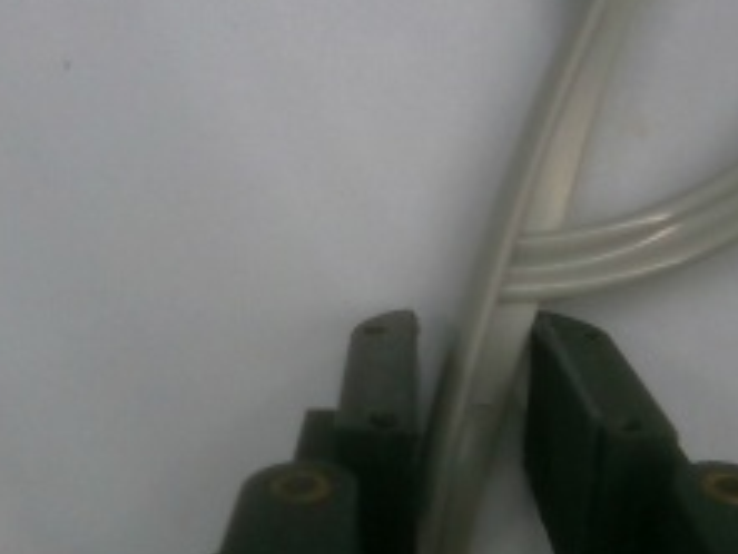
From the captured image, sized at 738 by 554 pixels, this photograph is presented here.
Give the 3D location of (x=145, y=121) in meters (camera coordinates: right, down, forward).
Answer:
(-0.035, -0.025, 0.119)

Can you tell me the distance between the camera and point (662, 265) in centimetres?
9.2

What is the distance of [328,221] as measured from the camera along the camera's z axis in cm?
11.6

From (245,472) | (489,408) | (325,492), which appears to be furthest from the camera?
(245,472)

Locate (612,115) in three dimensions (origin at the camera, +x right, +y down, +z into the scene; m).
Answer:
(0.033, -0.022, 0.099)

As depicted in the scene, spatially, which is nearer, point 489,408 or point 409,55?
point 489,408

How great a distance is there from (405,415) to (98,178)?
0.238ft

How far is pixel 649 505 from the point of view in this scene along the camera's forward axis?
6.6cm

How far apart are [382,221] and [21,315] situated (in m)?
0.059

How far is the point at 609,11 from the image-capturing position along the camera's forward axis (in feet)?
0.322

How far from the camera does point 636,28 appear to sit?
0.100m

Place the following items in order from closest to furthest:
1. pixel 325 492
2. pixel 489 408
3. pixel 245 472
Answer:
1. pixel 325 492
2. pixel 489 408
3. pixel 245 472

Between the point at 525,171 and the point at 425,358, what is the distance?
0.027 meters

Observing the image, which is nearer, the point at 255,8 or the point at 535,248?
the point at 535,248

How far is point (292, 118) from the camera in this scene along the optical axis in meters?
0.118

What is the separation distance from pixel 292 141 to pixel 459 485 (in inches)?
2.37

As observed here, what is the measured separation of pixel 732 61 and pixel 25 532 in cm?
13.4

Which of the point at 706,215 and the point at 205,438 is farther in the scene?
the point at 205,438

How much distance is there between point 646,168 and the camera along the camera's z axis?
0.323 feet

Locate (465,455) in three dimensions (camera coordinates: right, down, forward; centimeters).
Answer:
(1.2, 2.2, 8.7)

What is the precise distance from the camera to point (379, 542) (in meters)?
0.070

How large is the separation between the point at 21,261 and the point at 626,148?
3.68 inches

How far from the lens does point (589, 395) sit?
2.82 inches
